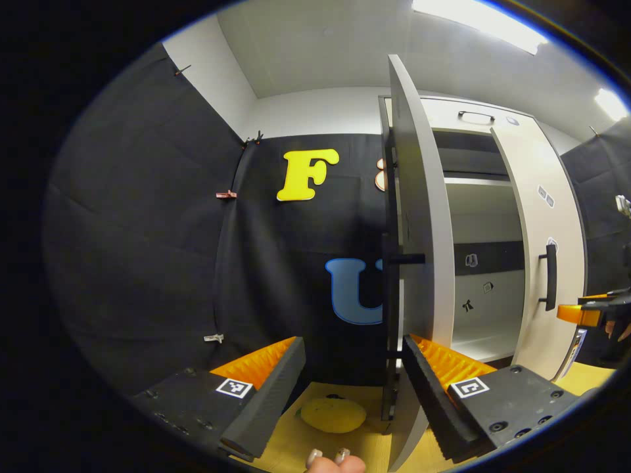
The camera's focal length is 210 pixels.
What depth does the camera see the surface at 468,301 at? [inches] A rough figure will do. About 20 inches
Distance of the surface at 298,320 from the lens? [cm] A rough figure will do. About 86 centimetres
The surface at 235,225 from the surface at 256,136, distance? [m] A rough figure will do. About 0.65 metres
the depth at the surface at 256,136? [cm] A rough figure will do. About 112 centimetres
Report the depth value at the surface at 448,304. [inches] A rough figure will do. About 5 inches
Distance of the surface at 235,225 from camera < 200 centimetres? Yes
